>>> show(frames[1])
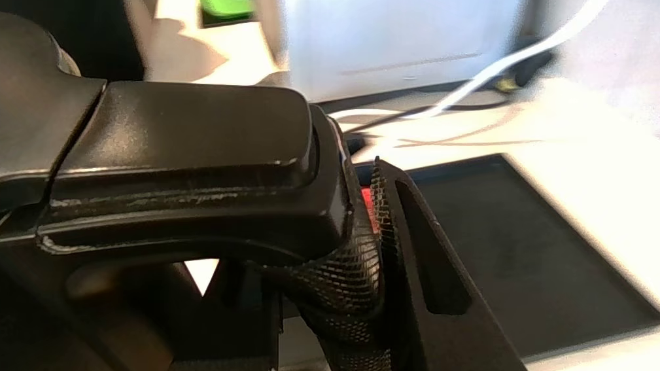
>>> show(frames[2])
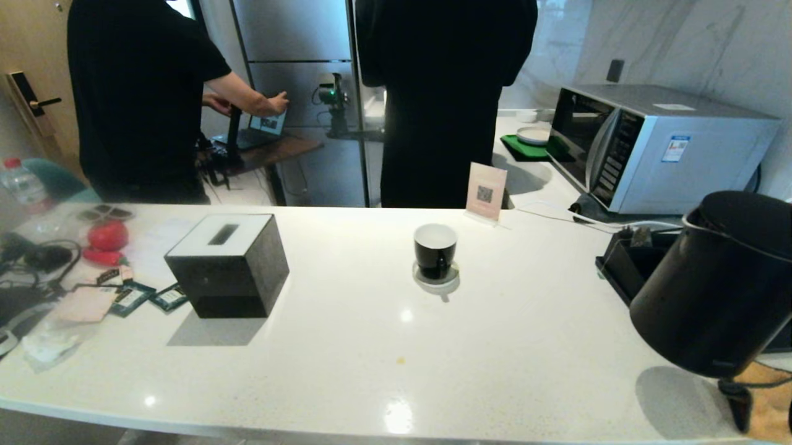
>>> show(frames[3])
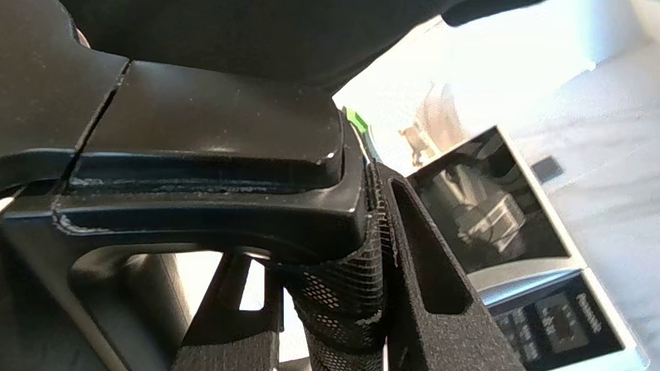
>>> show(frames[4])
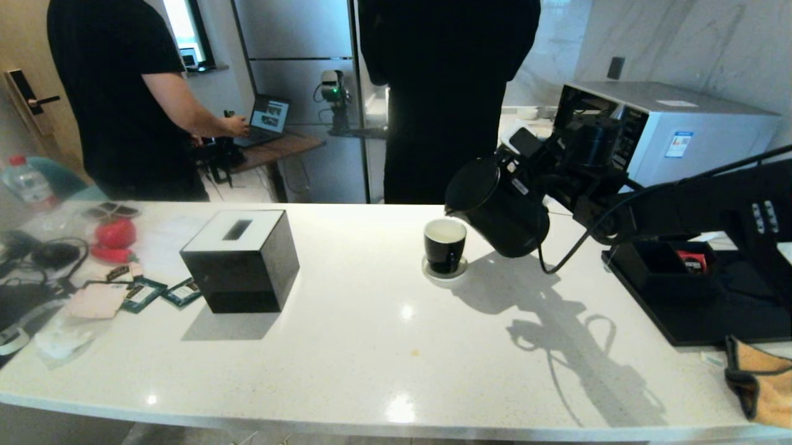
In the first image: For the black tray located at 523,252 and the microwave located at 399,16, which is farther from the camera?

The microwave.

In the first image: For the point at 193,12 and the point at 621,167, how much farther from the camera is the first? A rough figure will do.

51 centimetres.

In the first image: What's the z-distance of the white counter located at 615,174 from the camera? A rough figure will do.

55 centimetres.

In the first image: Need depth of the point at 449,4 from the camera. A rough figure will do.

59 centimetres.

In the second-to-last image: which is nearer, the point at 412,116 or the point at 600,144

The point at 600,144.

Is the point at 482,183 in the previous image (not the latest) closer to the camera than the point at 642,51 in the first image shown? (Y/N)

N.

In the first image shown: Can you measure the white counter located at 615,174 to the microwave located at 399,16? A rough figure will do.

34 centimetres.

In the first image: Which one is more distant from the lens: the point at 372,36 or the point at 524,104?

The point at 524,104.

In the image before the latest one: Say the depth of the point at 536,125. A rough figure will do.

131 centimetres.

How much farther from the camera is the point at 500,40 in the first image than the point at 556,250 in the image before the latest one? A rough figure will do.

18 centimetres.

